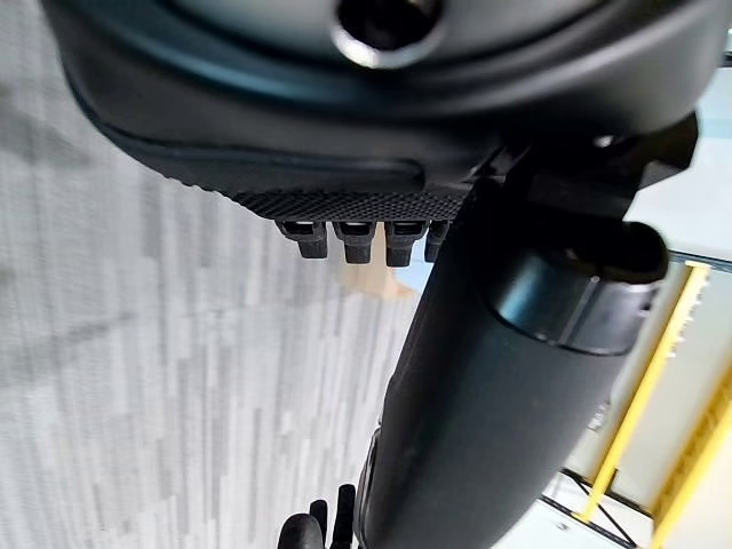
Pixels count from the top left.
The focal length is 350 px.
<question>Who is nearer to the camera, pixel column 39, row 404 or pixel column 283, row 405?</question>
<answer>pixel column 39, row 404</answer>
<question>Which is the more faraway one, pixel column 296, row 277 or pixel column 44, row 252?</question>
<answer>pixel column 296, row 277</answer>
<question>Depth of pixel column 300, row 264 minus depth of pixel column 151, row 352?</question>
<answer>roughly 24.5 centimetres</answer>
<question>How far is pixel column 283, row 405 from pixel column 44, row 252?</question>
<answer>roughly 71.3 centimetres</answer>
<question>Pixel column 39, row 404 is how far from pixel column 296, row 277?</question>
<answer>roughly 54.6 centimetres</answer>
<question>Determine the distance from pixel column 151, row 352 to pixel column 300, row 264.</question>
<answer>roughly 39.0 centimetres</answer>
